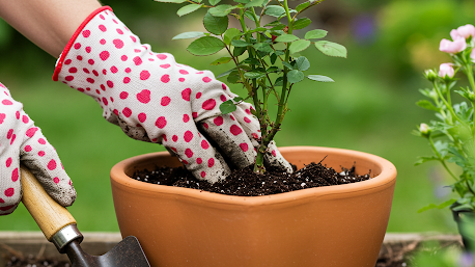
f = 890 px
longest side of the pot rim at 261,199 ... 242 millimeters
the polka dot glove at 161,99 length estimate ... 226 millimeters
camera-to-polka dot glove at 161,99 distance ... 785 millimeters
